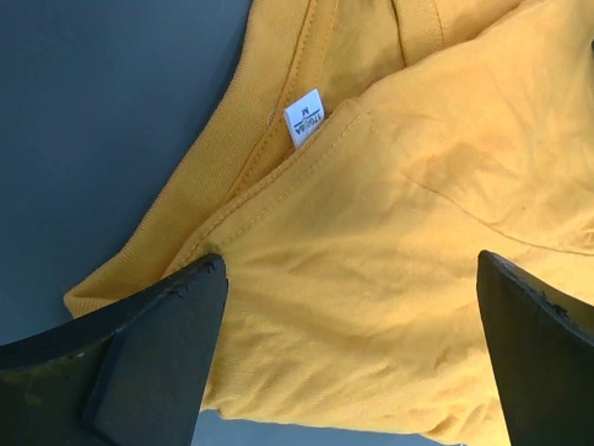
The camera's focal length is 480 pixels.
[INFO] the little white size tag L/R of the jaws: left
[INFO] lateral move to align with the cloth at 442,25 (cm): right by 4
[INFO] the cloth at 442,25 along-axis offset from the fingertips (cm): 9
